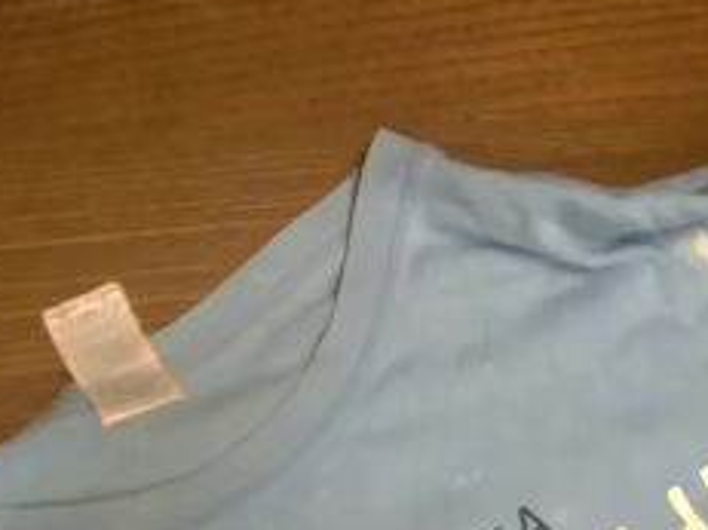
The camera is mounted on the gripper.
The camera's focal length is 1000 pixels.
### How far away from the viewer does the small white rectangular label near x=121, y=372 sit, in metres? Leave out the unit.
0.322

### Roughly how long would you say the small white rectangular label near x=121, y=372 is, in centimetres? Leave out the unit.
4.5

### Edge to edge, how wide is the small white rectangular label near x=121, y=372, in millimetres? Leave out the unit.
27

